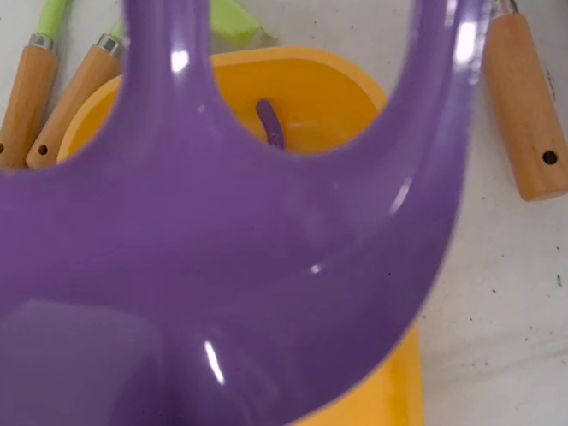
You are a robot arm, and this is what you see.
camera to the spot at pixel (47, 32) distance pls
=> approx. 0.357 metres
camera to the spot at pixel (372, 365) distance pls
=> approx. 0.091 metres
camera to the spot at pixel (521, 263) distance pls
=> approx. 0.292 metres
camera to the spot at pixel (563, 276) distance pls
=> approx. 0.288 metres
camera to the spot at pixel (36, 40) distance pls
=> approx. 0.349 metres
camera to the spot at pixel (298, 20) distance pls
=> approx. 0.328 metres
